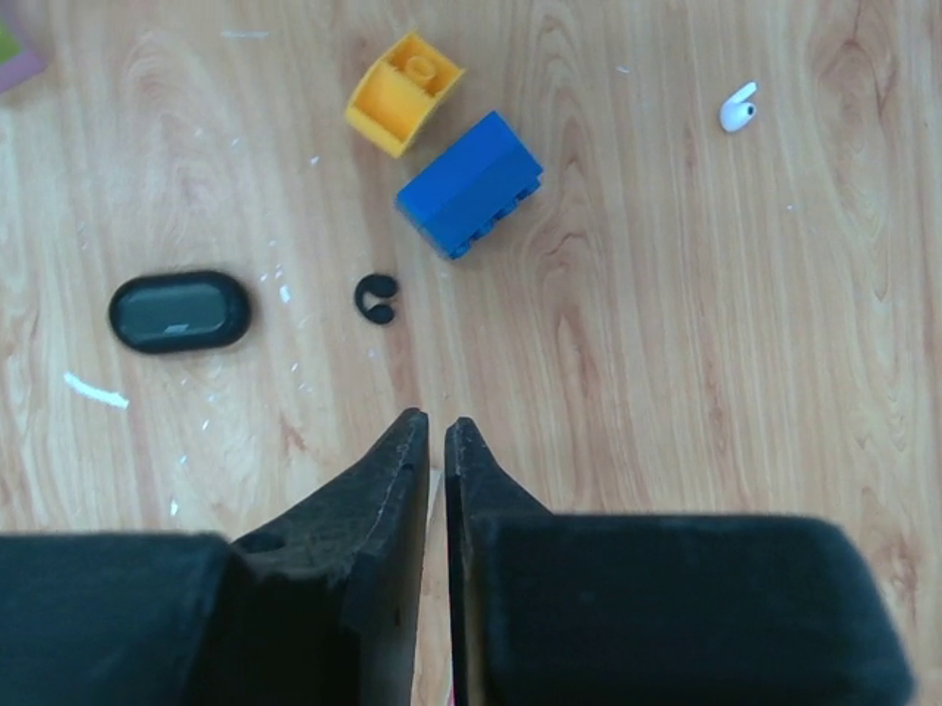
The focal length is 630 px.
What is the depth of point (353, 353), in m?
0.336
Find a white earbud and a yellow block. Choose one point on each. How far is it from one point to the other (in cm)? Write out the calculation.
White earbud: at (739, 111), depth ≈ 34.3 cm
Yellow block: at (405, 87), depth ≈ 28.1 cm
Gap in the image plane ≈ 17.8 cm
Depth gap = 34.3 - 28.1 = 6.2 cm
Total distance = √(gap in the image plane² + depth gap²) = √(17.8² + 6.2²) = 18.8 cm
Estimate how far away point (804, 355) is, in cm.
37.1
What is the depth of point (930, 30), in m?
0.368
